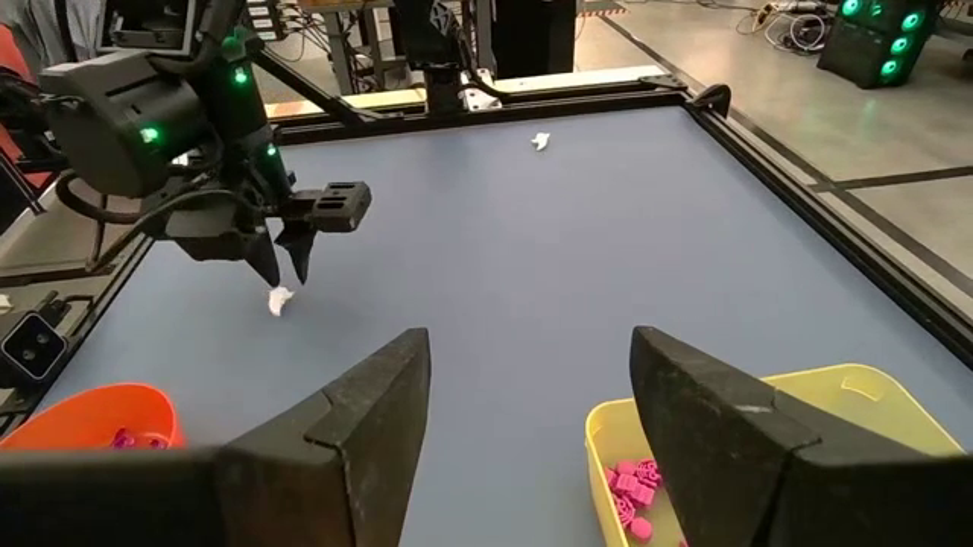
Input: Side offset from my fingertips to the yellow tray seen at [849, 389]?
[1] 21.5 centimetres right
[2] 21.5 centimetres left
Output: 1
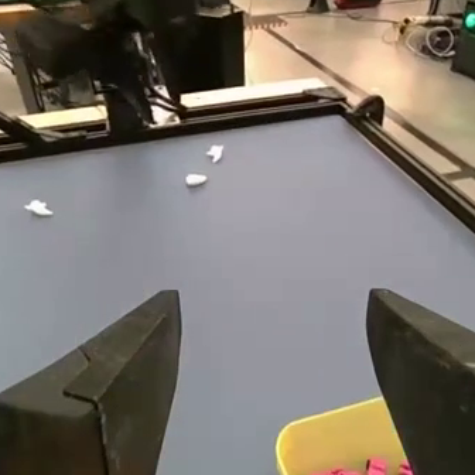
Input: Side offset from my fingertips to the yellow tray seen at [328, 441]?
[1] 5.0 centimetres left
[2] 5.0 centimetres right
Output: 2
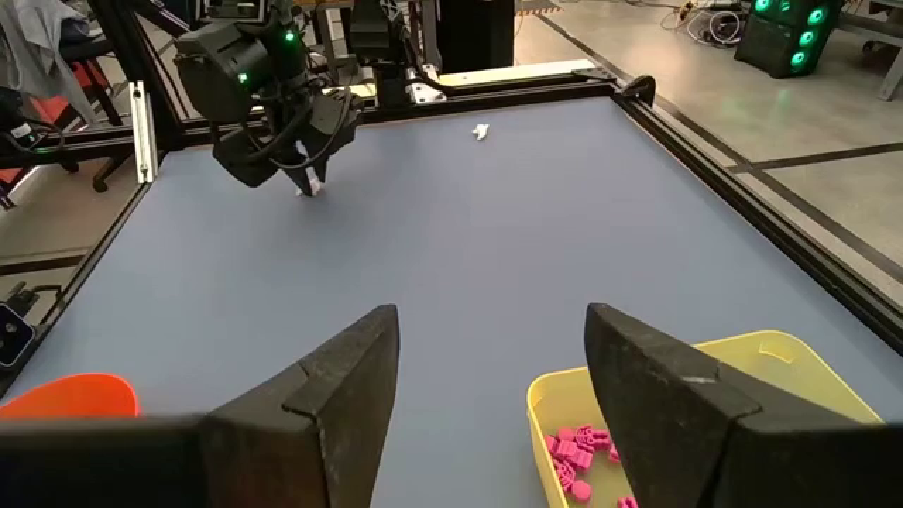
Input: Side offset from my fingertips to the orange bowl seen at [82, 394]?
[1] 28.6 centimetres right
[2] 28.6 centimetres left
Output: 2
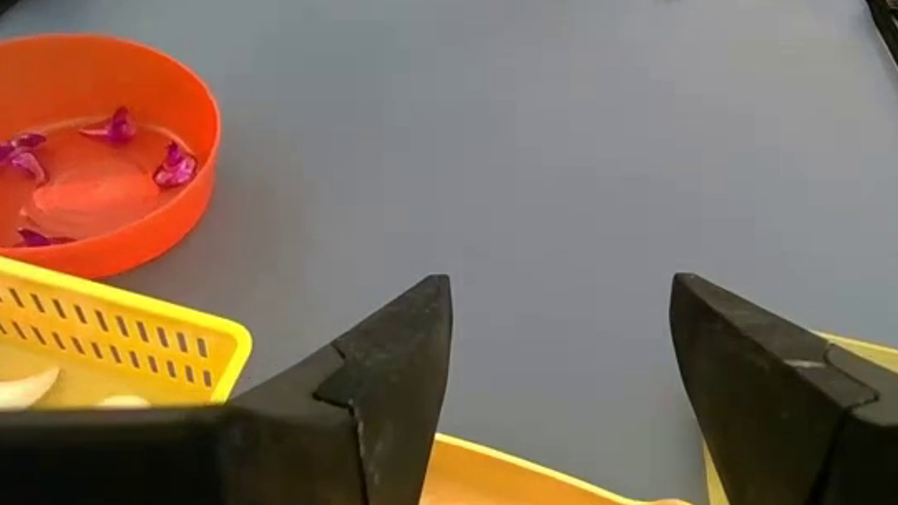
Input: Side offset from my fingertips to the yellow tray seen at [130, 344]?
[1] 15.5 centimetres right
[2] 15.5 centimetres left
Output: 2
